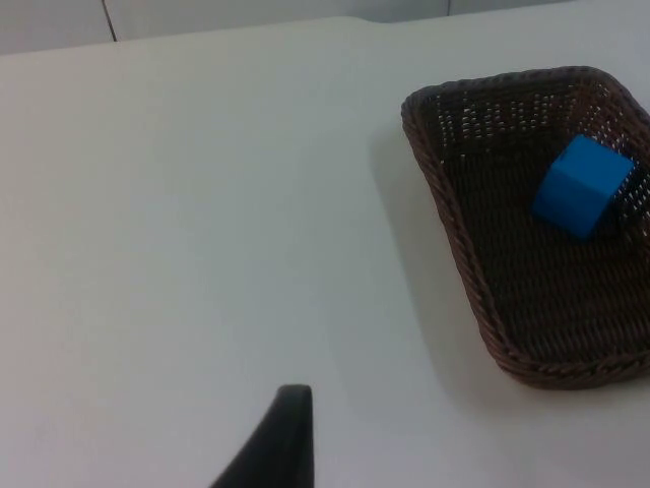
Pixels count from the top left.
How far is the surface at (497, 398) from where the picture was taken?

approximately 424 mm

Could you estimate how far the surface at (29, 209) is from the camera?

approximately 543 mm

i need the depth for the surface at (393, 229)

approximately 525 mm

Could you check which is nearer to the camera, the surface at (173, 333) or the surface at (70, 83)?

the surface at (173, 333)

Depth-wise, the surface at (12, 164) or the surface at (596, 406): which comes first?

the surface at (596, 406)

